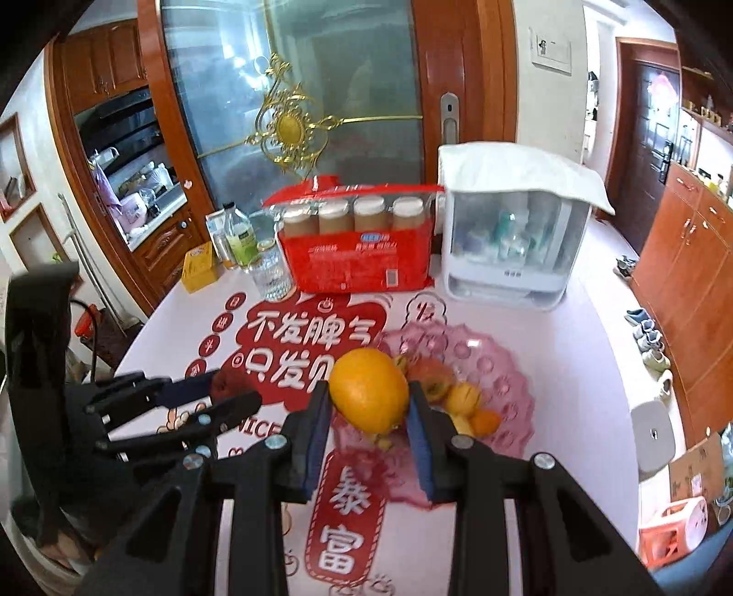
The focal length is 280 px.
Operator: closest to cam between the spot at pixel (424, 347) and the spot at pixel (202, 274)?
Robot: the spot at pixel (424, 347)
Operator: Where along the depth axis is the spot at pixel (511, 122), counting from the camera? Roughly is fine.
Robot: 15 inches
Operator: For this image, determine the depth of the spot at pixel (538, 129). Roughly is fine.
Robot: 15 inches
Operator: Could you estimate how far the spot at pixel (507, 233) is from the camera? Roughly is fine.
Robot: 17 inches
Operator: What distance is there between the spot at pixel (202, 274) and the spot at pixel (424, 347)? Roughly is fine.
Robot: 24 inches
